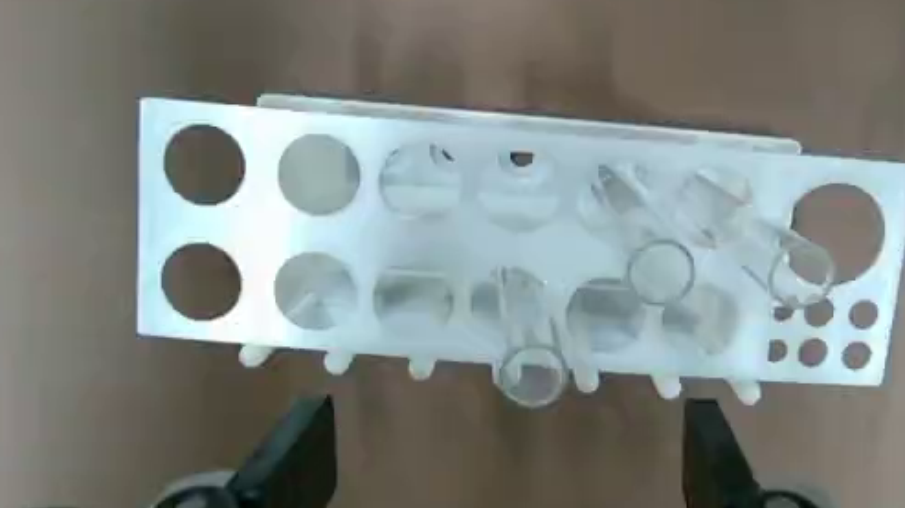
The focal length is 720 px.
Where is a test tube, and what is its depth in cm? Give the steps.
Location: (786, 261)
Endpoints: (678, 195), (828, 293)
Apparent size = sqrt((828 - 678)**2 + (293 - 195)**2) = 179 px
Actual size ~ 4.9 cm
Distance = focal length * actual size / apparent size = 720 * 4.9 / 179 = 19.7 cm
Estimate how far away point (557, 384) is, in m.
0.16
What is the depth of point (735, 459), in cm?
11.4
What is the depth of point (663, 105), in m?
0.30
